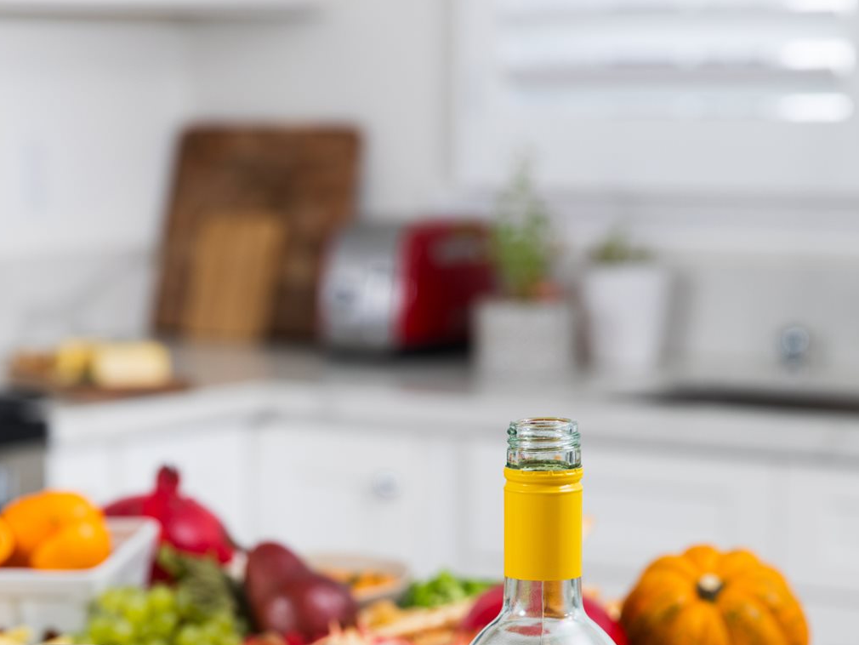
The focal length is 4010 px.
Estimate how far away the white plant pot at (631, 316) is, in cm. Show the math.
Edges: (629, 262), (628, 386)
Actual size ~ 17.3 cm
Size in pixels = sqrt((629 - 628)**2 + (386 - 262)**2) = 124 px
Distance from the camera = focal length * actual size / size in pixels = 4010 * 17.3 / 124 = 559.5 cm
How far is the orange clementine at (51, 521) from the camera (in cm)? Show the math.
Edges: (12, 557), (96, 506)
Actual size ~ 5.7 cm
Size in pixels = sqrt((96 - 12)**2 + (557 - 506)**2) = 98 px
Distance from the camera = focal length * actual size / size in pixels = 4010 * 5.7 / 98 = 233.2 cm
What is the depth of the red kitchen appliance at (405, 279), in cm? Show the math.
Edges: (320, 283), (493, 283)
Actual size ~ 24.6 cm
Size in pixels = 493 - 320 = 173 px
Distance from the camera = focal length * actual size / size in pixels = 4010 * 24.6 / 173 = 570.2 cm
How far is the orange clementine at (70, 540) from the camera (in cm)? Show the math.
Edges: (30, 553), (112, 548)
Actual size ~ 4.6 cm
Size in pixels = sqrt((112 - 30)**2 + (553 - 548)**2) = 82 px
Distance from the camera = focal length * actual size / size in pixels = 4010 * 4.6 / 82 = 225.0 cm
